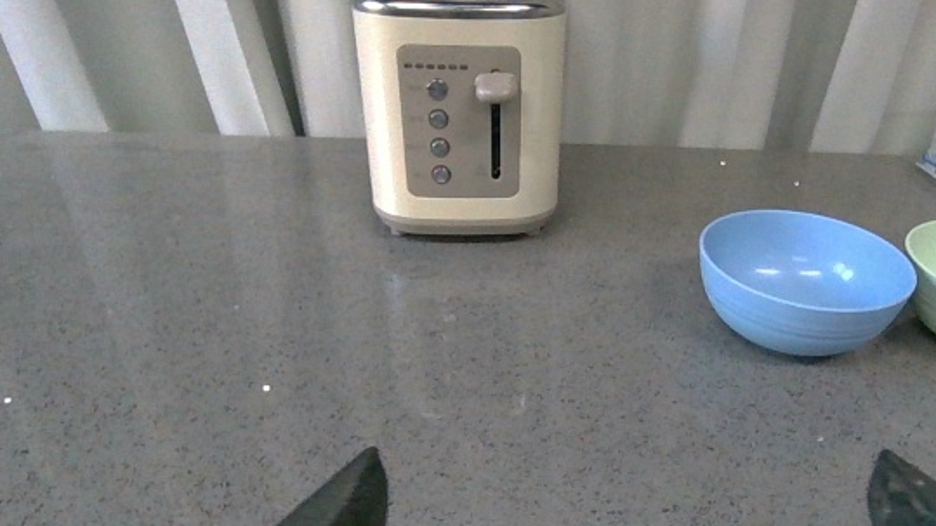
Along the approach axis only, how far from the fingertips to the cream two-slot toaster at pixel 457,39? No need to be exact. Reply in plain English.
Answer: Still 419 mm.
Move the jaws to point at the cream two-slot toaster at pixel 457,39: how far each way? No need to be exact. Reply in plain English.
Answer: Go 73 mm left and 6 mm up.
